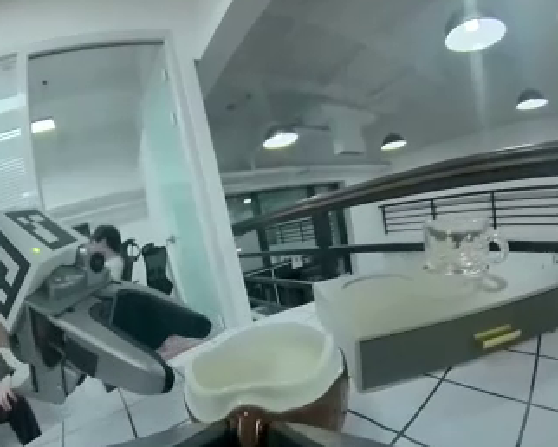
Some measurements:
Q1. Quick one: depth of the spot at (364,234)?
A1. 282.0 in

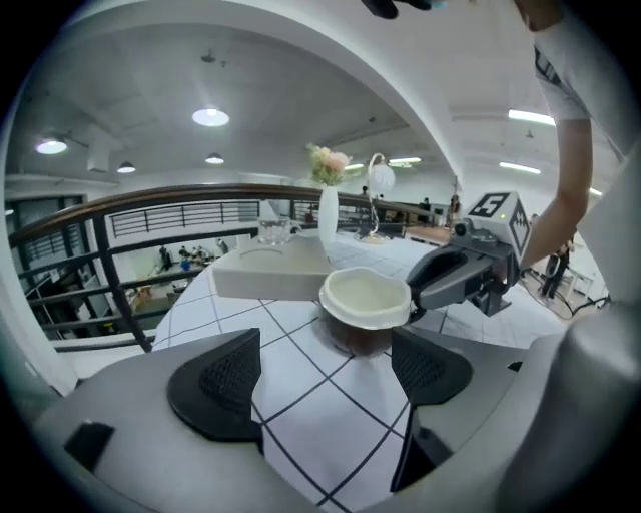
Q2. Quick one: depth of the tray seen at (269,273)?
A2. 8.1 in

